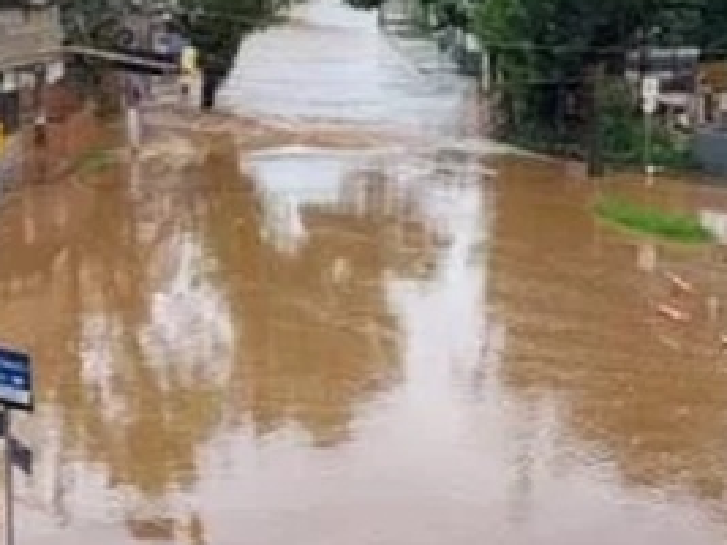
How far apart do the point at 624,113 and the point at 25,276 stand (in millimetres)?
22394

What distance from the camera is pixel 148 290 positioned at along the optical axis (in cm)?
3783

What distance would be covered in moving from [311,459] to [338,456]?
1.09ft

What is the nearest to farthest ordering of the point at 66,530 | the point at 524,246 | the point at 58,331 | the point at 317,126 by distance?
1. the point at 66,530
2. the point at 58,331
3. the point at 524,246
4. the point at 317,126

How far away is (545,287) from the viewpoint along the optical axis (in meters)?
38.4

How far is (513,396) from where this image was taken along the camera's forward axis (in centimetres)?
2857

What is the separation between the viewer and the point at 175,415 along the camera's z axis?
27316 mm

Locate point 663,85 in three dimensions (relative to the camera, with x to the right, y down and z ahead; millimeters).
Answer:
(7808, -4851, 58927)

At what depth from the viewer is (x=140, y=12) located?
238ft

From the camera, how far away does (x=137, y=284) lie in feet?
126

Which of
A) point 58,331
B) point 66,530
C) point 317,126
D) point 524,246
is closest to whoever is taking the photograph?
point 66,530

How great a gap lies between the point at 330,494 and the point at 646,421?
550 cm

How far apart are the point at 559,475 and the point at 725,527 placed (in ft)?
8.64

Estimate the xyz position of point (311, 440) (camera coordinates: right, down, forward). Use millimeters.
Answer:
(-598, 1935, 25903)

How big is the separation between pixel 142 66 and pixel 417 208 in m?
20.4

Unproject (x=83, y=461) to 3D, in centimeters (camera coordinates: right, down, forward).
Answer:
(-309, 208, 2465)

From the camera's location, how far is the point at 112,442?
25.7 m

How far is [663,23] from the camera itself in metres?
56.9

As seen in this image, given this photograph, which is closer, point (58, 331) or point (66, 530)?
point (66, 530)

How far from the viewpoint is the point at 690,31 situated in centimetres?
5714

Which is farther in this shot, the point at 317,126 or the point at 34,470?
the point at 317,126

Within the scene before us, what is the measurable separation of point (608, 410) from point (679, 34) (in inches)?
1215

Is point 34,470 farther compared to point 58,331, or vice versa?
point 58,331
